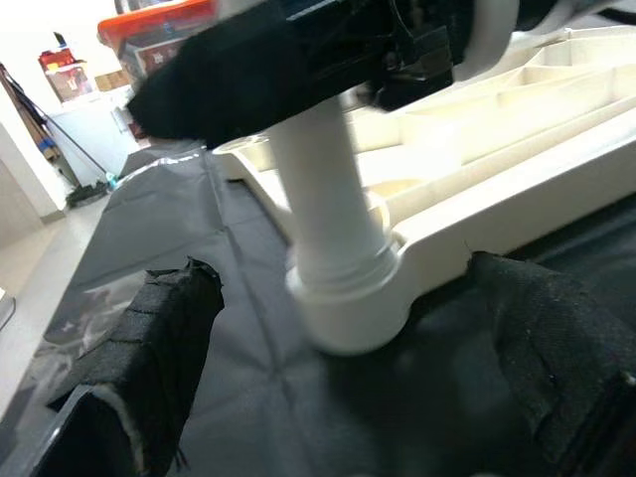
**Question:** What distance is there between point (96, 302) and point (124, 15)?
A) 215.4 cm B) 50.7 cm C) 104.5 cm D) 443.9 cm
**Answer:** C

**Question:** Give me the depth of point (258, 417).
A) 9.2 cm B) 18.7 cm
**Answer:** B

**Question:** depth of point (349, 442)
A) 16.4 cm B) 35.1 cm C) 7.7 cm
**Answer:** A

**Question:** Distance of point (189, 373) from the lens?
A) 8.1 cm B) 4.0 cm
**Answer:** A

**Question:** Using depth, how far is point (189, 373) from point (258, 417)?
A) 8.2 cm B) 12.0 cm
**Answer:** B

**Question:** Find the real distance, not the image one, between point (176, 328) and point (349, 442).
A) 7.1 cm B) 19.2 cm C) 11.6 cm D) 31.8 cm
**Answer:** C

